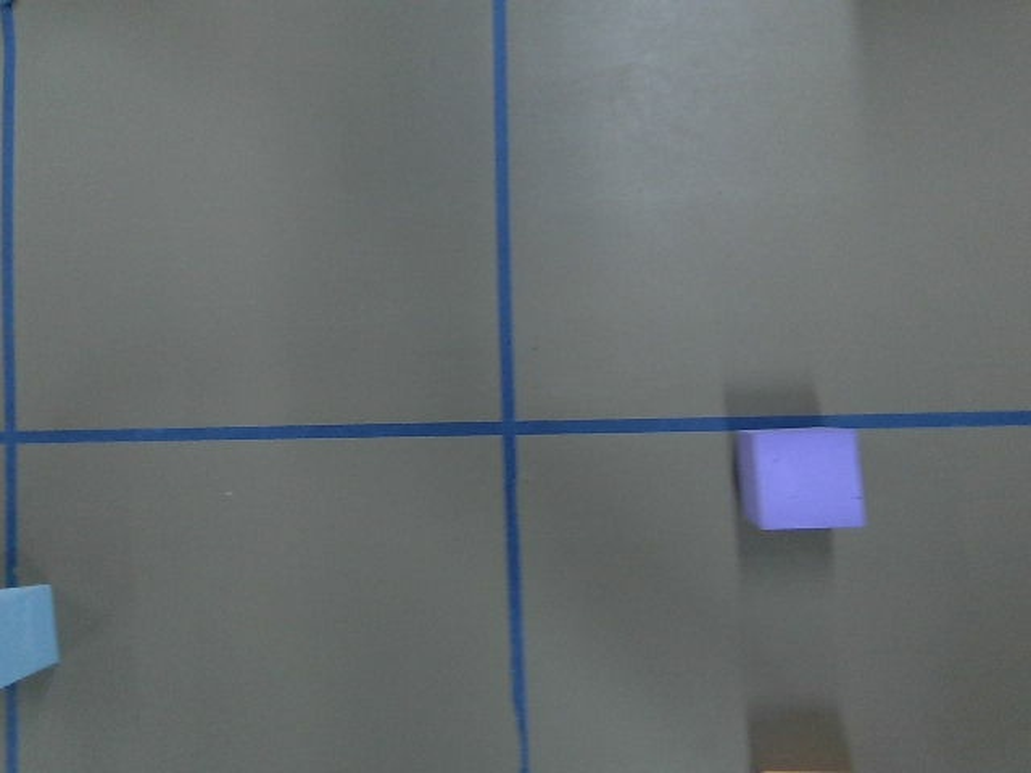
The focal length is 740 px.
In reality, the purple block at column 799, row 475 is 7 centimeters wide.
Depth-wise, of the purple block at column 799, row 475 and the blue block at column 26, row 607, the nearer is the purple block.
